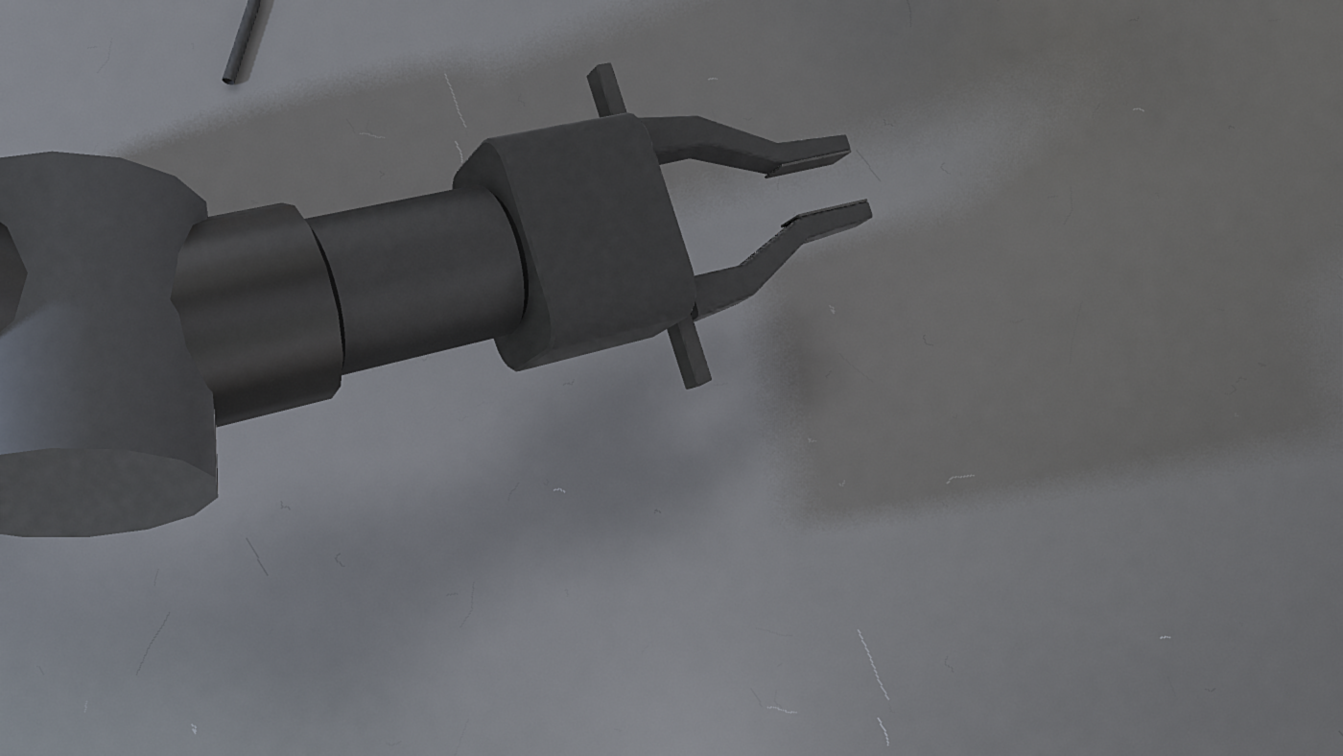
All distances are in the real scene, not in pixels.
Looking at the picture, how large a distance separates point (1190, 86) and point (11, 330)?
48.8 centimetres

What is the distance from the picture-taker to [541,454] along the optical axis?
0.639 meters

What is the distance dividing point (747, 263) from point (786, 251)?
1.6 cm

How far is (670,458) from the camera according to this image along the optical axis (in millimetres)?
638

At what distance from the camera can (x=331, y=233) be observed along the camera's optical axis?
486 mm

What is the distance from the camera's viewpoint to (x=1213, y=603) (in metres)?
0.616

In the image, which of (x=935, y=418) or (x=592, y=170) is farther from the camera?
(x=935, y=418)

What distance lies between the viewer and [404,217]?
0.497 metres

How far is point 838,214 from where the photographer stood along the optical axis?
57.6 centimetres

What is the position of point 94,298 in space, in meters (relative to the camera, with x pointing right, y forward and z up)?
(-0.154, 0.436, 0.021)

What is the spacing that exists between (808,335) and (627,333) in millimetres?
145

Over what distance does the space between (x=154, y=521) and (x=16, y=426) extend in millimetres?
73

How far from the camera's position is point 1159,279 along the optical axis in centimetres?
66.3

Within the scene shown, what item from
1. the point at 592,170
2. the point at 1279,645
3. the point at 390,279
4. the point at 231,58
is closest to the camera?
the point at 390,279

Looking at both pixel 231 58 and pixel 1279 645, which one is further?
pixel 231 58

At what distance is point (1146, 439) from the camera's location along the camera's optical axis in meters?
0.639

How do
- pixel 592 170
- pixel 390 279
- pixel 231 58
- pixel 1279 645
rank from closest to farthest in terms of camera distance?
pixel 390 279
pixel 592 170
pixel 1279 645
pixel 231 58

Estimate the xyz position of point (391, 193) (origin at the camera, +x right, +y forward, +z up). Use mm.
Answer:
(-116, 680, 77)

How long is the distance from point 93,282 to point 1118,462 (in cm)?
38.8

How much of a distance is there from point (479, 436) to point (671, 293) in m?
0.151

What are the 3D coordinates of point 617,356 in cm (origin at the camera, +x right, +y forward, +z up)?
(-2.2, 65.3, 0.9)

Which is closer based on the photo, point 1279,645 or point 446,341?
point 446,341

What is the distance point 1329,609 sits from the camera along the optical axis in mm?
615
